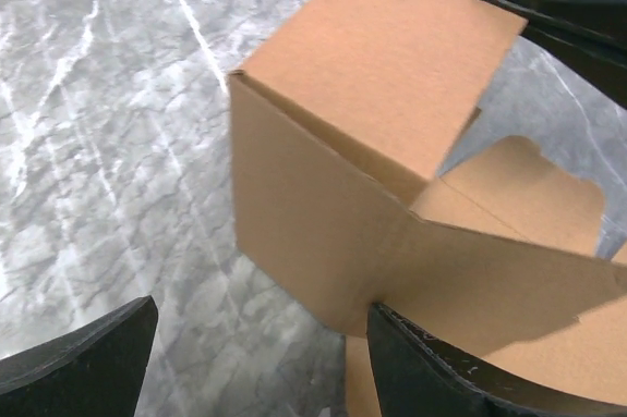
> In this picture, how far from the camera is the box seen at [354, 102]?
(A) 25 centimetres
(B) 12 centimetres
B
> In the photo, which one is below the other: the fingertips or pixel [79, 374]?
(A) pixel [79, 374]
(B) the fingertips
A
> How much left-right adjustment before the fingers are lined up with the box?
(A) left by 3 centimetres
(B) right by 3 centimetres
B
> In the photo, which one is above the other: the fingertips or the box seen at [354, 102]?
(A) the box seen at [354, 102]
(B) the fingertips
A
